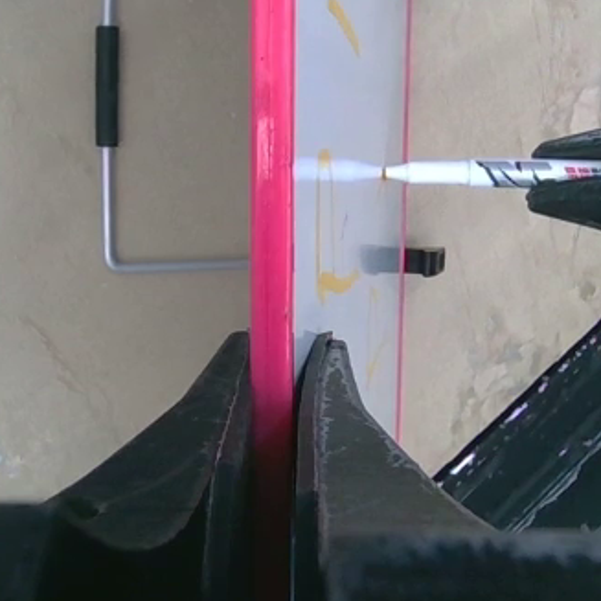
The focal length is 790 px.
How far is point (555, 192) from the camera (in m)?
0.268
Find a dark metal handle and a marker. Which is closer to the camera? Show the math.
Dark metal handle: at (105, 78), depth ~ 34.8 cm
Marker: at (539, 170), depth ~ 27.0 cm
Comparison: 27.0 < 34.8
Answer: marker
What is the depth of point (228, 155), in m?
0.379
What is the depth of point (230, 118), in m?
0.377
